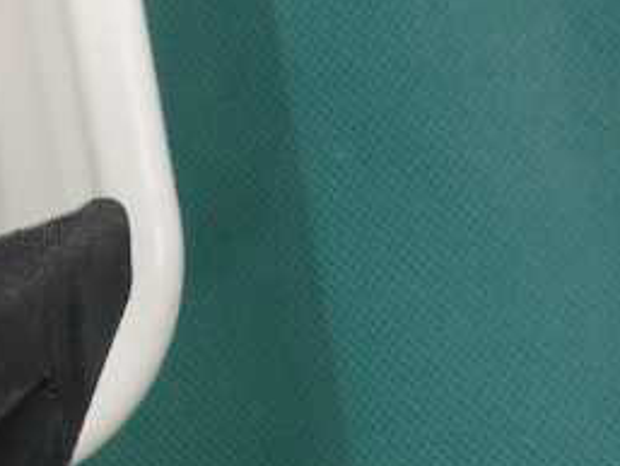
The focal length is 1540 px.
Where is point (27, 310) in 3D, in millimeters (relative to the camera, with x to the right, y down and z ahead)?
(-25, 7, 137)

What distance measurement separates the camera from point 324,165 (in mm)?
233

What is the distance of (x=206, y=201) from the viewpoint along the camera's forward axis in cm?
23.6

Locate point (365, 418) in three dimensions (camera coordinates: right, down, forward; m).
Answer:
(0.008, 0.028, 0.232)

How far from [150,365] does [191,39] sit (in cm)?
6.1

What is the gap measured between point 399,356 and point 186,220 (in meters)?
0.039

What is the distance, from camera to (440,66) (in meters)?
0.231

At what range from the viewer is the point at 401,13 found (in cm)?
23.2

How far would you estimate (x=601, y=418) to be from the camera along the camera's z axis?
22.7cm

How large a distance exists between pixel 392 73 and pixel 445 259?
0.096 feet

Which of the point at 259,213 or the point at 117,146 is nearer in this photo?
the point at 117,146

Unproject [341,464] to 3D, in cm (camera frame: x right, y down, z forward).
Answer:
(0.5, 3.5, 23.2)

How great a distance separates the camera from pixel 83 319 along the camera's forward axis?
6.06 inches

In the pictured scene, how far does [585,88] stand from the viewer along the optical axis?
22.8 cm

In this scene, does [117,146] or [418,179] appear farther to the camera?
[418,179]

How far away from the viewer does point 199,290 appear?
23.6 cm

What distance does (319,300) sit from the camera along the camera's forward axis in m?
0.233

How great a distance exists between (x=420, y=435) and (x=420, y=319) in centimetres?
1.7

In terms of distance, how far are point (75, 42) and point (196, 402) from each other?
64 millimetres

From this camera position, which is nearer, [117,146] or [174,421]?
[117,146]

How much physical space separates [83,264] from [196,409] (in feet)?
0.286
